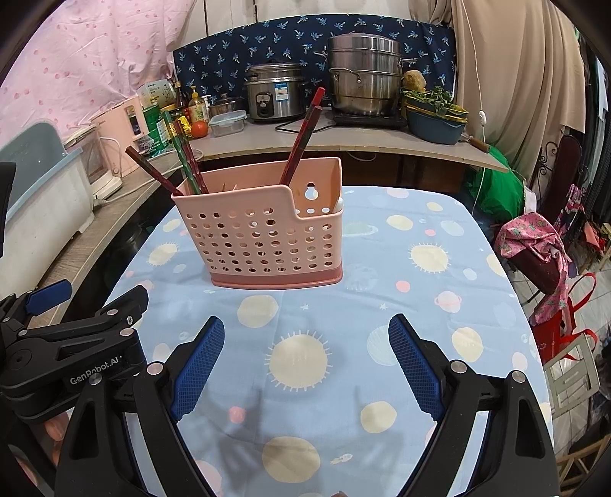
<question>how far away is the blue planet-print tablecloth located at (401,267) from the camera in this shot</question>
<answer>~12.4 inches</answer>
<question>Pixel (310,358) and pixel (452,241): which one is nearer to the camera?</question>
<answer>Pixel (310,358)</answer>
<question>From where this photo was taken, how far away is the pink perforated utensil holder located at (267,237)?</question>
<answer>~9.9 inches</answer>
